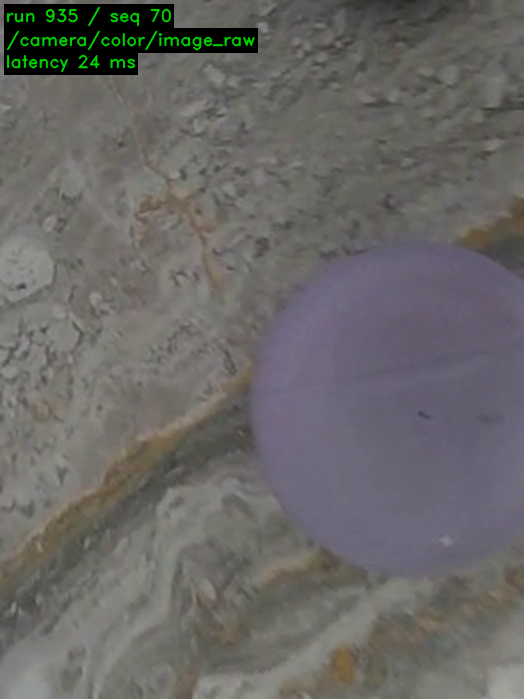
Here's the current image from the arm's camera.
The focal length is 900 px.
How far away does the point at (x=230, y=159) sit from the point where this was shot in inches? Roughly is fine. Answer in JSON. {"estimate_in": 6}
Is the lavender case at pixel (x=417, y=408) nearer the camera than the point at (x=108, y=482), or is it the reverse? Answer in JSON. {"estimate": "lavender case at pixel (x=417, y=408)"}
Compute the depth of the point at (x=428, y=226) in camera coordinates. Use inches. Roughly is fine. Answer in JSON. {"estimate_in": 6}
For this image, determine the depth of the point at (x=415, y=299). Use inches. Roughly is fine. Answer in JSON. {"estimate_in": 5}
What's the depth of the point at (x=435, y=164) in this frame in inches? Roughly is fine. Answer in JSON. {"estimate_in": 6}
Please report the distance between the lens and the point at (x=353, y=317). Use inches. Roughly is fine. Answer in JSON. {"estimate_in": 5}
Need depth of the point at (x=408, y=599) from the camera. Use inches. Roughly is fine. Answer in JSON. {"estimate_in": 6}
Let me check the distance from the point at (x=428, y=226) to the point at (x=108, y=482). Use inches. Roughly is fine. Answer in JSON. {"estimate_in": 3}
